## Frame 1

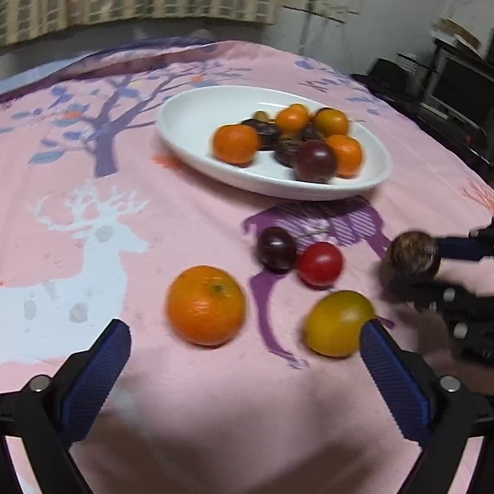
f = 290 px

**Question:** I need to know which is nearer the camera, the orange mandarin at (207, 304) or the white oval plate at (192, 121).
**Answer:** The orange mandarin.

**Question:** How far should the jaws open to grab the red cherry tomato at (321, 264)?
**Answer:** 2.9 centimetres.

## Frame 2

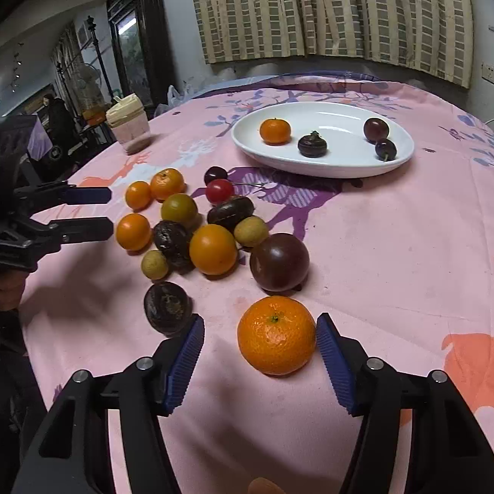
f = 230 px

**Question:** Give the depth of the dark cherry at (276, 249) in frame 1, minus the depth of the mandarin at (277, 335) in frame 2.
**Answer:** 6.9 centimetres.

